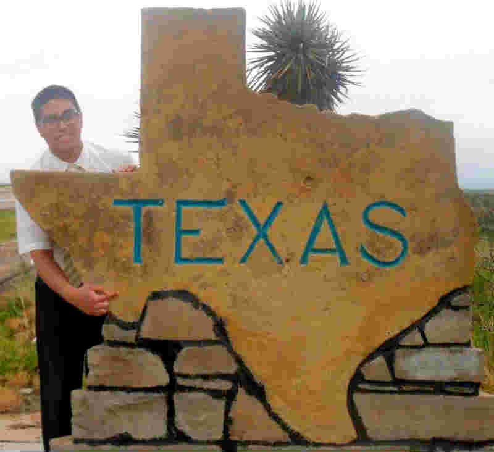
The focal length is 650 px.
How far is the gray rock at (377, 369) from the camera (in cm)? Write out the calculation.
Edge pixels: (360, 370), (388, 370)
Real span ~ 12.3 cm
Span in pixels = 388 - 360 = 28 px
Distance = focal length * real span / span in pixels = 650 * 12.3 / 28 = 285.5 cm
